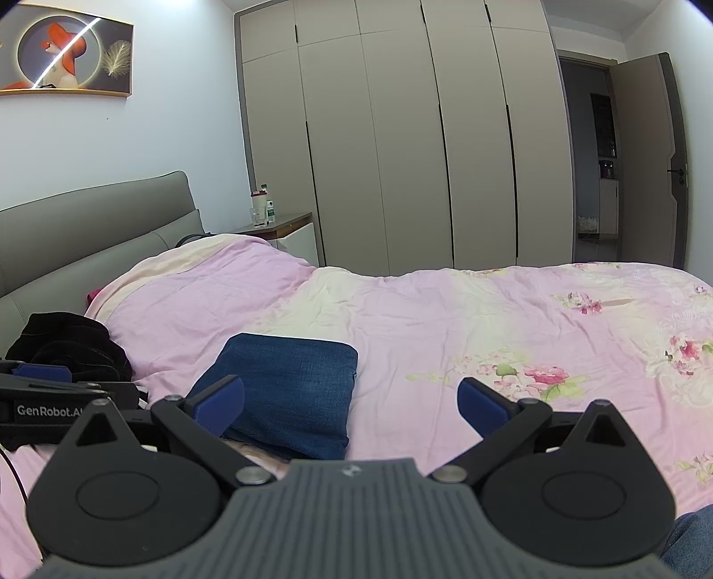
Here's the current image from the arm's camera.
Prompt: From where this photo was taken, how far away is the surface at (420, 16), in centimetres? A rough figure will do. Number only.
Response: 154

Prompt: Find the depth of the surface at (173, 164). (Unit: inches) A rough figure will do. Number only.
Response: 55

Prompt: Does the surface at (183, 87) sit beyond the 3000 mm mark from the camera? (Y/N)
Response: N

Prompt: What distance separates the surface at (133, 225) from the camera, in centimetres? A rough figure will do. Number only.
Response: 100

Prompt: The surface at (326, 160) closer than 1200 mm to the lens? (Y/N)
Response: N

